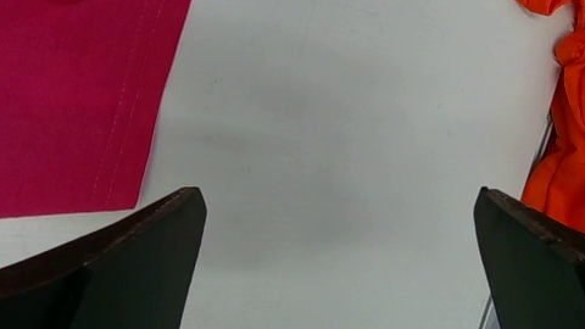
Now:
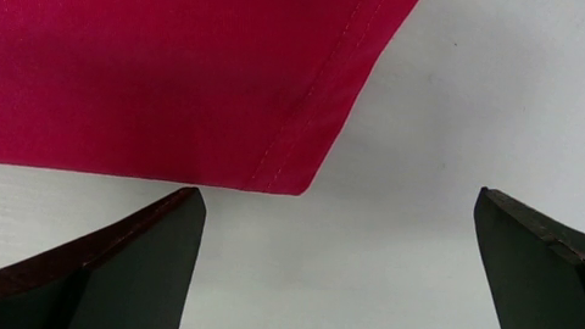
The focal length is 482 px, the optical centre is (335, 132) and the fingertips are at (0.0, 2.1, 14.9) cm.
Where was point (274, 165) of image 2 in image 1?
[105, 187]
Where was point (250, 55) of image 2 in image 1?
[61, 115]
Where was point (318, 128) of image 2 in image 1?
[129, 154]
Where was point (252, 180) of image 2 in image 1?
[92, 202]
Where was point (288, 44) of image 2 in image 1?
[86, 103]
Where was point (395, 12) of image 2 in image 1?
[157, 68]
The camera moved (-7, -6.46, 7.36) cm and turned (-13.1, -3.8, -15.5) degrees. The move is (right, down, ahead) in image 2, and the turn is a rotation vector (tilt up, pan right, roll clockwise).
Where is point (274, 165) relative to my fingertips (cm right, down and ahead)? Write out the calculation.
Match in image 1: (105, 187)
Lens distortion: small
Without the rotation = (105, 187) rotated by (13.1, 3.8, 15.5) degrees = (148, 19)
Parallax in y = 19 - 165 = -146 px
Pixels from centre = 19 - 132 = -113 px
Depth = (focal length · move down - pixels from centre · move ahead) / parallax = (482 · (-6.46) - (-113) · 7.36) / (-146) = (-3113.72 - (-831.68)) / (-146) = -2282.04 / (-146) = 15.6 cm
Right of the camera = (x - centre x) · depth / focal length = (274 - 335) · 15.6 / 482 = -2.0 cm
Down from the camera = (y - centre y) · depth / focal length = (165 - 132) · 15.6 / 482 = 1.1 cm
Offset = (right, down, depth) - fingertips = (-2.0, 1.1, 15.6) - (0.0, 2.1, 14.9) = (-2.0, -1.0, 0.7) cm
If I closed now, would that point be between the fingertips? maybe
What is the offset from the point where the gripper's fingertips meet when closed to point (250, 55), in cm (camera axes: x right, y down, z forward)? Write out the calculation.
Match in image 1: (61, 115)
Lens distortion: small
Without the rotation = (61, 115) rotated by (13.1, 3.8, 15.5) degrees = (118, -65)
Parallax in x = 118 - 250 = -132 px
Pixels from centre = 118 - 335 = -217 px
Depth = (focal length · move right - pixels from centre · move ahead) / parallax = (482 · (-7) - (-217) · 7.36) / (-132) = (-3374 - (-1597.12)) / (-132) = -1776.88 / (-132) = 13.5 cm
Right of the camera = (x - centre x) · depth / focal length = (250 - 335) · 13.5 / 482 = -2.4 cm
Down from the camera = (y - centre y) · depth / focal length = (55 - 132) · 13.5 / 482 = -2.2 cm
Offset = (right, down, depth) - fingertips = (-2.4, -2.2, 13.5) - (0.0, 2.1, 14.9) = (-2.4, -4.3, -1.4) cm
If I closed now, would that point be between the fingertips? no
